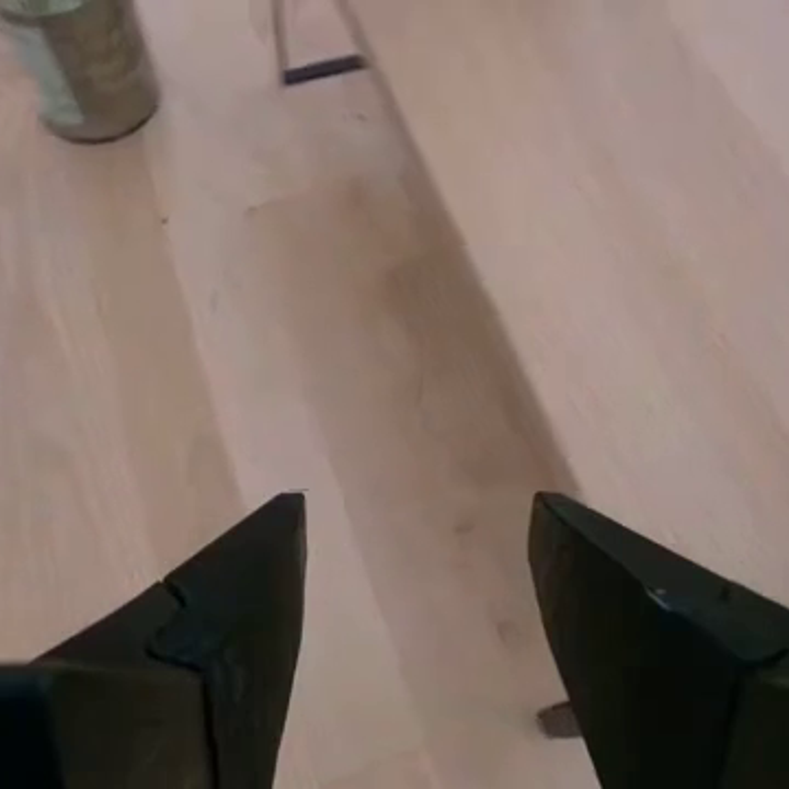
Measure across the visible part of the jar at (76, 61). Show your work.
Actual size ≈ 6.6 cm
Opposite edges: (33, 76), (143, 39)
Size in pixels = √((143 − 33)² + (76 − 39)²) = 116 px
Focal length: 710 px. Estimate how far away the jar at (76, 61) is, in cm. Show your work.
Depth = focal length × actual size ÷ size in pixels = 710 × 6.6 ÷ 116 = 40.4 cm
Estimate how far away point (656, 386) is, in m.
0.210
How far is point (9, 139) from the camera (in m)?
0.444
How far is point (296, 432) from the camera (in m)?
0.363
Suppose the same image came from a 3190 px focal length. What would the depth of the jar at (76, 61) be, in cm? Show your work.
Depth = focal length × actual size ÷ size in pixels = 3190 × 6.6 ÷ 116 = 181.5 cm
